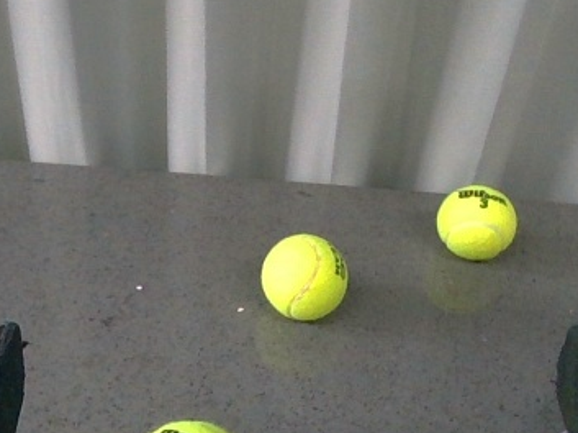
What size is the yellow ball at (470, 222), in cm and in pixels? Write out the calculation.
True size ≈ 6.7 cm
Edges: (438, 222), (516, 222)
Apparent size = 516 - 438 = 78 px
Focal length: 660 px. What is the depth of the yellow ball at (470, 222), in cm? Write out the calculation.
Distance from the camera = focal length × true size / apparent size = 660 × 6.7 / 78 = 56.7 cm
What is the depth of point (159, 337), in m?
0.494
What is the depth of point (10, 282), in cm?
54.1
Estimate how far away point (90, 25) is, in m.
0.648
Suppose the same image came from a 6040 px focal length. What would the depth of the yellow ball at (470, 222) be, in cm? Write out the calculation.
Distance from the camera = focal length × true size / apparent size = 6040 × 6.7 / 78 = 518.8 cm
